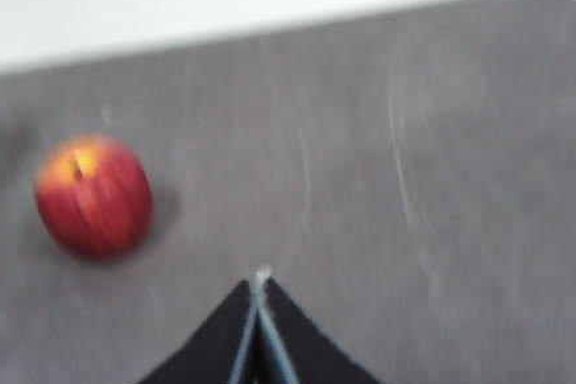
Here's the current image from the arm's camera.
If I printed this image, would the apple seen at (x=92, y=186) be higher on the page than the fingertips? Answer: yes
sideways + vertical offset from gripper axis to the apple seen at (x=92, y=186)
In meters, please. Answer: 0.104 meters to the left, 0.067 meters down
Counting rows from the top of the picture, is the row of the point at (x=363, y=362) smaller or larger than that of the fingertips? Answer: larger
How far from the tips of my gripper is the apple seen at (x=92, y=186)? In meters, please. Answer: approx. 0.261 meters
